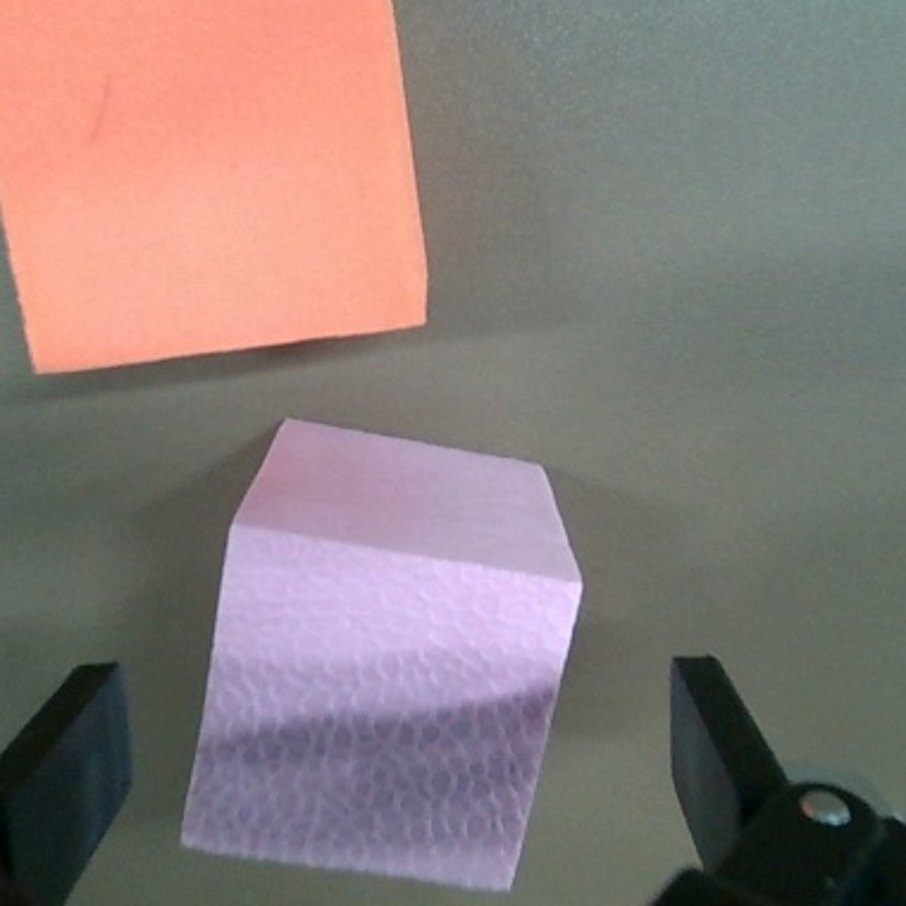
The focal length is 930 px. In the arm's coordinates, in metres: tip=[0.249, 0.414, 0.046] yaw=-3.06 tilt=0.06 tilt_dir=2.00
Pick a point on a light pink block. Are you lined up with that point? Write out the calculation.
Light pink block: pixel (382, 647)
Where the gripper would land: (402, 673)
Offset right in the image ≈ -0.003 m
Offset up in the image ≈ 0.010 m
Image right, in the arm's axes = (cos(yaw), sin(yaw)) = (cos(-3.06), sin(-3.06)) = (-0.997, -0.082)
Image up, in the arm's axes = (-sin(yaw), cos(yaw)) = (0.082, -0.997)
Move = offset right × image right + offset up × image up = -0.003 × (-0.997, -0.082) + 0.010 × (0.082, -0.997) = (0.004, -0.010) m
New position = tip + move = (0.249, 0.414) + (0.004, -0.010) = (0.253, 0.404) m
Distance to move = √(0.004² + (-0.010)²) = 0.011 m
Lined up (within 0.02 m)? 0.011 < 0.02, so yes
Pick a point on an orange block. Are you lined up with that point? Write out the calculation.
Orange block: pixel (189, 184)
Where the gripper would land: (402, 673)
Offset right in the image ≈ -0.030 m
Offset up in the image ≈ 0.086 m
Image right, in the arm's axes = (cos(yaw), sin(yaw)) = (cos(-3.06), sin(-3.06)) = (-0.997, -0.082)
Image up, in the arm's axes = (-sin(yaw), cos(yaw)) = (0.082, -0.997)
Move = offset right × image right + offset up × image up = -0.030 × (-0.997, -0.082) + 0.086 × (0.082, -0.997) = (0.037, -0.083) m
New position = tip + move = (0.249, 0.414) + (0.037, -0.083) = (0.286, 0.331) m
Distance to move = √(0.037² + (-0.083)²) = 0.091 m
Lined up (within 0.02 m)? 0.091 ≥ 0.02, so no
